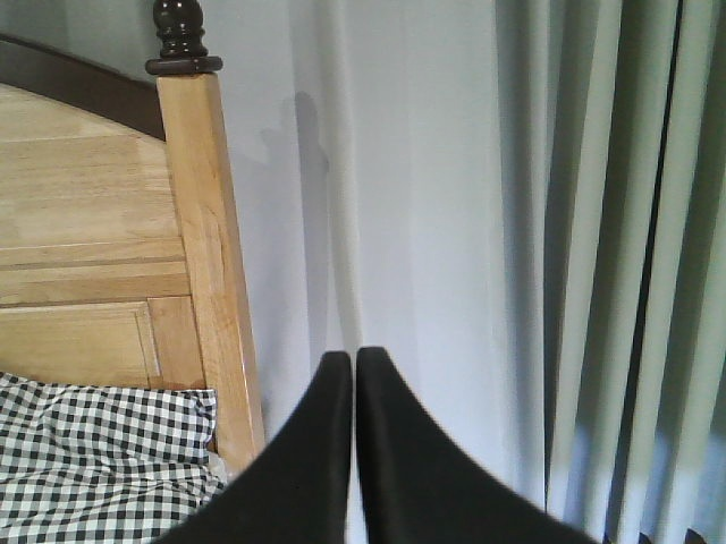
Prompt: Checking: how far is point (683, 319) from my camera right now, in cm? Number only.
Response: 102.0

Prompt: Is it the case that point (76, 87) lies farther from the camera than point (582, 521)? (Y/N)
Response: N

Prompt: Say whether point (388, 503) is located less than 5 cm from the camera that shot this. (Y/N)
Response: N

